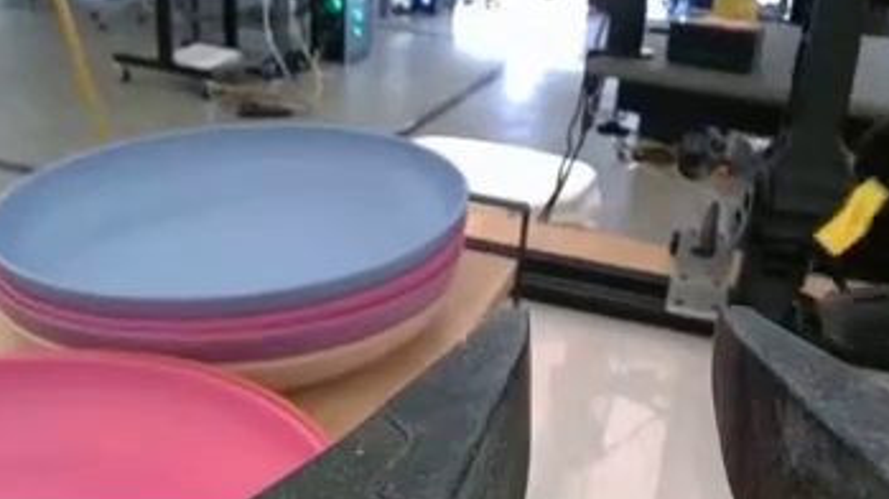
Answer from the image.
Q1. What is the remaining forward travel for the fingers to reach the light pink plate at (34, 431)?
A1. ~133 mm

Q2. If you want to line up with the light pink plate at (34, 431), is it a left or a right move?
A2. Left

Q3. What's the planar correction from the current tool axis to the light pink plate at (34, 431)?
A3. Left by 183 mm; down by 104 mm

